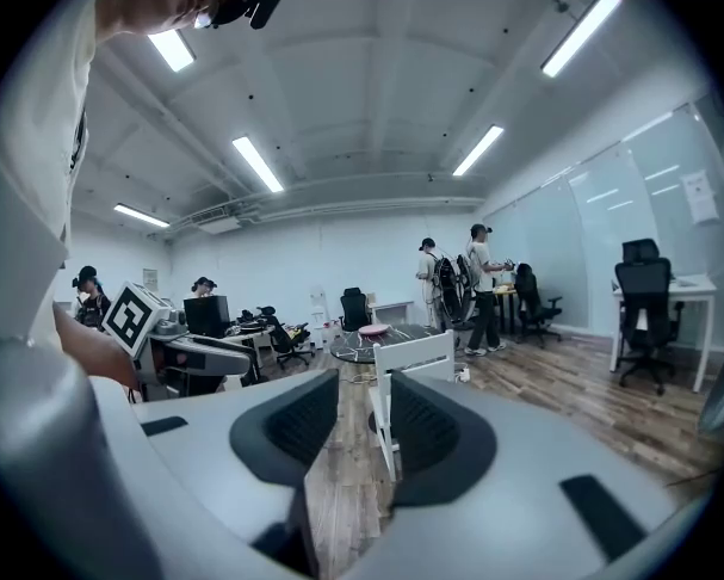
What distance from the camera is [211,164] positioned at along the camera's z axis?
2.105 meters

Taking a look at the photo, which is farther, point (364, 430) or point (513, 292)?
point (513, 292)

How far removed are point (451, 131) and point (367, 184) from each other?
204.0cm

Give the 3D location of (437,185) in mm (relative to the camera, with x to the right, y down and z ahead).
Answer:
(1779, -2468, 3728)

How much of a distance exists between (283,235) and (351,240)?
1517 mm

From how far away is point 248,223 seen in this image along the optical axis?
3.630 m

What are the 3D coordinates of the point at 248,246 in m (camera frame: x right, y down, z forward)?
(-2.583, -0.983, 3.666)

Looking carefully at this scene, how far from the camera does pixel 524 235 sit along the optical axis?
2.527 meters

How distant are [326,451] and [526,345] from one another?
267.5 cm

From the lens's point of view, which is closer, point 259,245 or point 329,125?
point 329,125

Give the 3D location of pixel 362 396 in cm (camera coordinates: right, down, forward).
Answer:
(-0.1, 108.0, 167.8)

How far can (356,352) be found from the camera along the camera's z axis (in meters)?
1.056

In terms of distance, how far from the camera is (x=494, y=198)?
10.067ft

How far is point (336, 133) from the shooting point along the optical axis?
7.979ft

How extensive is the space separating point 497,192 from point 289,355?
5.132m

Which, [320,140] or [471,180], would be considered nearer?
[320,140]

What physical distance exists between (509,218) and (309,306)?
440.1cm

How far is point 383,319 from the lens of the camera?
3750 millimetres

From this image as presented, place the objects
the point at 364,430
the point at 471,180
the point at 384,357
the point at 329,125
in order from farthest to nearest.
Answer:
the point at 471,180 > the point at 329,125 > the point at 364,430 > the point at 384,357

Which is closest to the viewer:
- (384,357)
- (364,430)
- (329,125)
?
(384,357)

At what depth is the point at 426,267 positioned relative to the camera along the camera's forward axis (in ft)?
8.130

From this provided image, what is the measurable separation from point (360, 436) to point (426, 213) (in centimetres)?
420.4

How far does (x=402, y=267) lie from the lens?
148.10 inches
